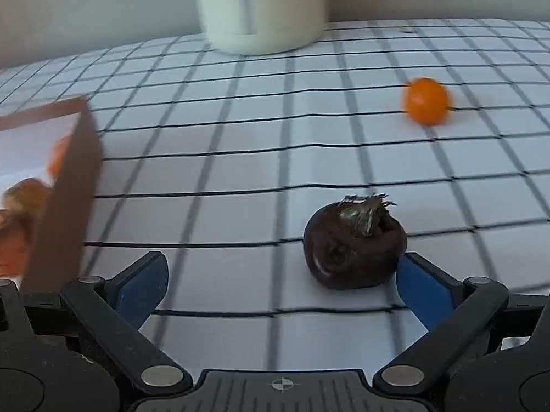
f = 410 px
Input: Would the small orange fruit at column 425, row 98 go between two walls 2 inches apart? Format: JSON
Output: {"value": true}
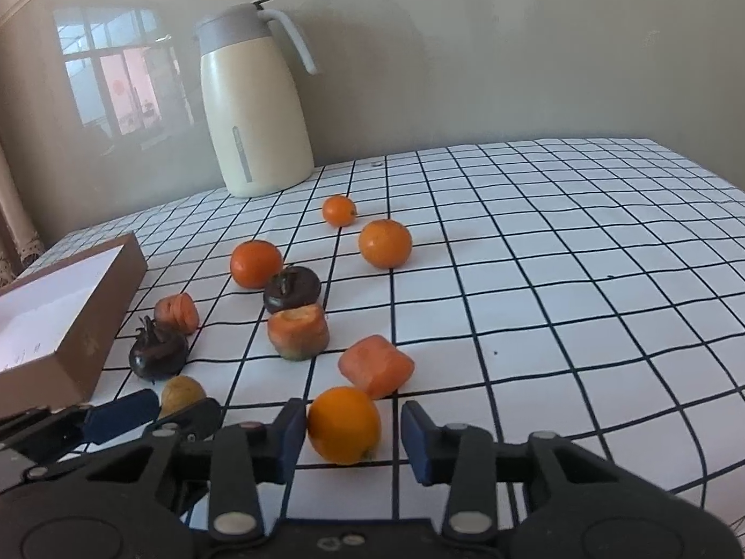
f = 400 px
Input: Would the orange at column 344, row 425 go between two walls 2 inches apart? Format: JSON
Output: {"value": true}
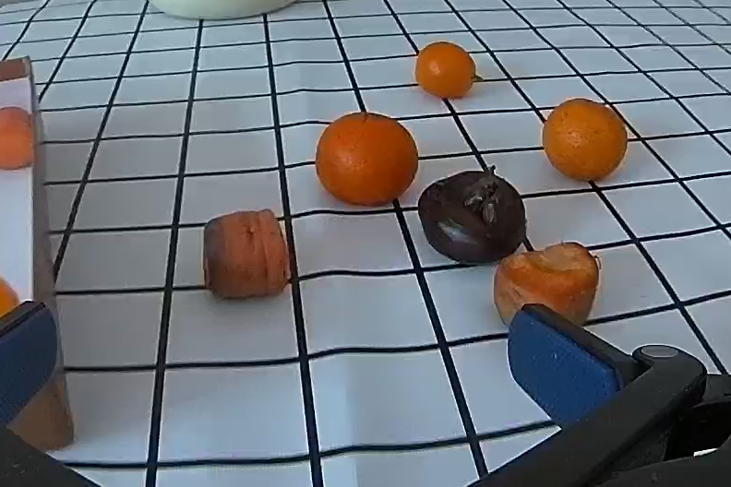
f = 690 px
Input: Would the dark brown wrinkled fruit at column 472, row 215 go between two walls 0.98 inches apart? Format: JSON
Output: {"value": false}
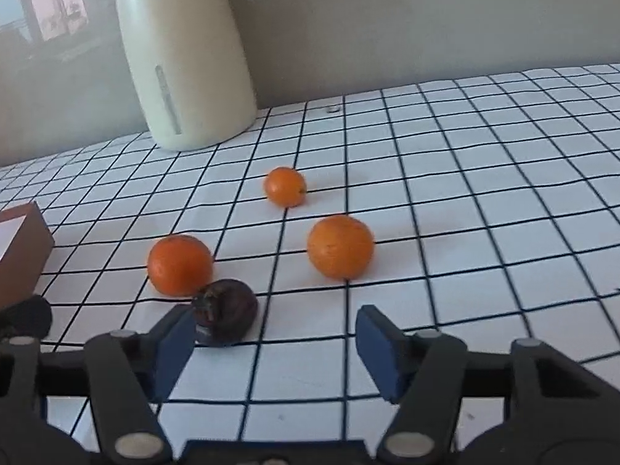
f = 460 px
Input: Would the small orange at column 340, row 242 go between two walls 0.7 inches apart? Format: JSON
Output: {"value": false}
